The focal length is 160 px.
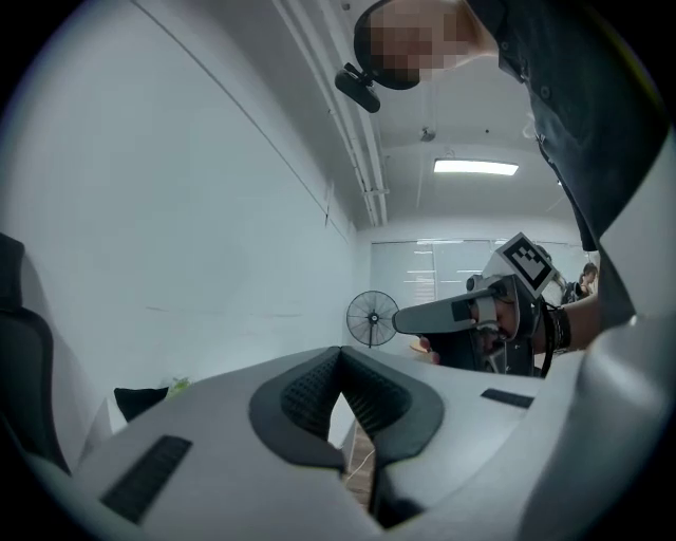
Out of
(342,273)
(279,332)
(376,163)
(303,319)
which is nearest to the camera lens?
(279,332)

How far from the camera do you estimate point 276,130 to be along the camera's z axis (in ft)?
2.72

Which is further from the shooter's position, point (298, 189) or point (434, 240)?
point (434, 240)

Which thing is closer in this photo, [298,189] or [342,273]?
[298,189]

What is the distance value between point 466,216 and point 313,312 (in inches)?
131.14

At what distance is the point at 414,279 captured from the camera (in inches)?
102.38

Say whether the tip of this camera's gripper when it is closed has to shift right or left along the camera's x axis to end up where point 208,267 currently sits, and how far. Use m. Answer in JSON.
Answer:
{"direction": "left", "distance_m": 0.570}

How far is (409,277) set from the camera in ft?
8.66

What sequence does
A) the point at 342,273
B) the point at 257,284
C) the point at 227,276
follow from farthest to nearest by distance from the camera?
the point at 342,273 > the point at 257,284 > the point at 227,276

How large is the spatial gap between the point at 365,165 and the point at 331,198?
1.871 ft

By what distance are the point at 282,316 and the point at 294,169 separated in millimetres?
1088

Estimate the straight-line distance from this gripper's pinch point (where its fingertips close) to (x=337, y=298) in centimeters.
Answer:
188.9

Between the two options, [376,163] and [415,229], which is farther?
[415,229]

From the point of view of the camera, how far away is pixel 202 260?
0.55 meters

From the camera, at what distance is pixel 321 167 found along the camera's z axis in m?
1.46

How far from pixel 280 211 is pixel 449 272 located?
274.5cm

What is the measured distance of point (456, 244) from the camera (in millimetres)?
2515

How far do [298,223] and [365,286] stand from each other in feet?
6.19

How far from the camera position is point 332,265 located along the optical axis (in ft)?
5.87

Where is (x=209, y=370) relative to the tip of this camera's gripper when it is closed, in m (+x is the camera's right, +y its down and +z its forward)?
(-0.603, 0.412, 0.431)

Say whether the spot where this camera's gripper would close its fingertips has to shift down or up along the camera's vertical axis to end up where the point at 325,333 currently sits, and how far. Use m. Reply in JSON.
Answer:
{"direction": "down", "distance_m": 0.661}

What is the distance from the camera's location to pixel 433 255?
2.61 metres

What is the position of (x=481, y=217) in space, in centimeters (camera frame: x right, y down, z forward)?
(283.8, -105.0, 247.9)

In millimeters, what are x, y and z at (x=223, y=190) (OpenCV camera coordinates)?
(-536, -367, 601)

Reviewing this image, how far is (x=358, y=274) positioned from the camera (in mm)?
2853

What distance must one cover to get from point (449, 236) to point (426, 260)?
0.69 m

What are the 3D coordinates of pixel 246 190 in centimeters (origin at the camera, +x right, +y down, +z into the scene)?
(-48.6, -41.6, 72.2)
